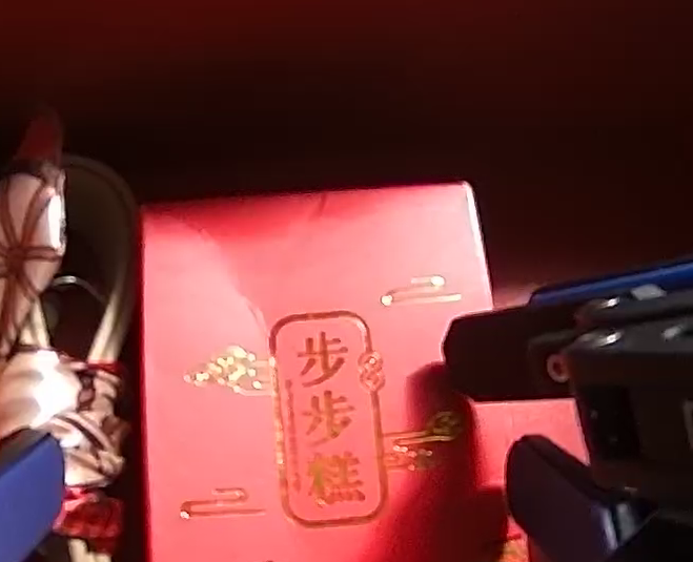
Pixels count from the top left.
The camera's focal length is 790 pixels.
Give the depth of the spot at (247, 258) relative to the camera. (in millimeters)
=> About 176 millimeters.
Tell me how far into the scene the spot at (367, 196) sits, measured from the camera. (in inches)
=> Looks like 7.2 inches.
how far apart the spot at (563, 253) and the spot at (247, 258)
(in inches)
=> 4.3 inches
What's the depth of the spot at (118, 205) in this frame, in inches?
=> Its depth is about 6.9 inches.
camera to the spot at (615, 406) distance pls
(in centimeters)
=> I'd say 9.1 centimeters.
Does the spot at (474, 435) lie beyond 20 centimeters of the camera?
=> no
